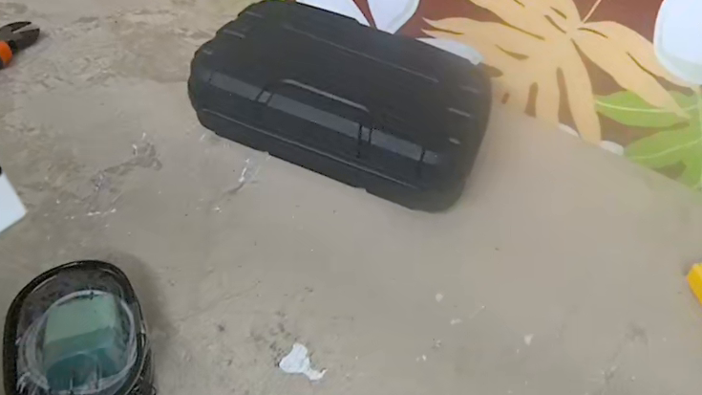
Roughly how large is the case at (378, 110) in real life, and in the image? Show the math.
Physical size ≈ 24.6 cm
Endpoints: (204, 44), (478, 148)
Size in the image = √((478 - 204)² + (148 - 44)²) = 293 px
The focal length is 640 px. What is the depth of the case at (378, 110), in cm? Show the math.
Depth = focal length · physical size / size in the image = 640 · 24.6 / 293 = 53.7 cm
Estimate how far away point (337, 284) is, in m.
0.481
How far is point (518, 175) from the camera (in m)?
0.590
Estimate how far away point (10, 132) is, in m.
0.539
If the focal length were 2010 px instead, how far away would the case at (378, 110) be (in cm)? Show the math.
Depth = focal length · physical size / size in the image = 2010 · 24.6 / 293 = 168.8 cm
